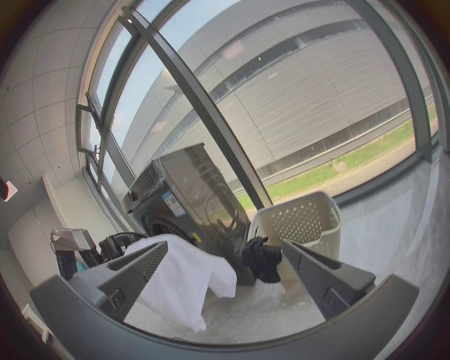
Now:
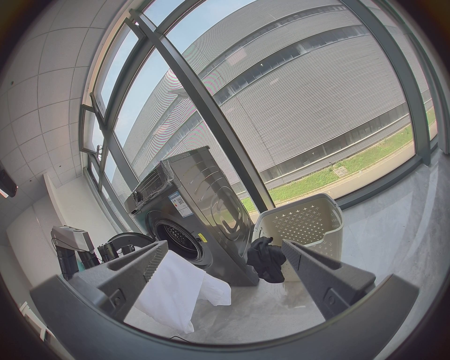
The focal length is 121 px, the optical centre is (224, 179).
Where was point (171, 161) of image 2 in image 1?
[163, 160]
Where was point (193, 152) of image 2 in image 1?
[188, 150]
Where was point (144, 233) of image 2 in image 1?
[142, 232]
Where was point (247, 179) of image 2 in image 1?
[243, 177]
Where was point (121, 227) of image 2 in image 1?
[121, 226]
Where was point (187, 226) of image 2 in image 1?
[182, 226]
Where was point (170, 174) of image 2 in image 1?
[161, 174]
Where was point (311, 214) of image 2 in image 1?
[308, 212]
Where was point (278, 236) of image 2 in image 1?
[274, 235]
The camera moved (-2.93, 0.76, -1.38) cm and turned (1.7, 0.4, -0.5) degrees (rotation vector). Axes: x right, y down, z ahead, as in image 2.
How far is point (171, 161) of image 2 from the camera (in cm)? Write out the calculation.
Match in image 1: (163, 160)
Lens distortion: small
Corrected for the turn = (163, 160) rotated by (-1.7, -0.4, 0.5) degrees = (162, 163)
Disparity in x = 162 - 171 = -9 px, too small to triangulate
Depth by eye ≈ 46.4 cm
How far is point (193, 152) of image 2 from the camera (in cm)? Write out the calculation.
Match in image 1: (188, 150)
Lens distortion: small
Corrected for the turn = (188, 150) rotated by (-1.7, -0.4, 0.5) degrees = (188, 153)
Disparity in x = 188 - 193 = -5 px, too small to triangulate
Depth by eye ≈ 61.8 cm
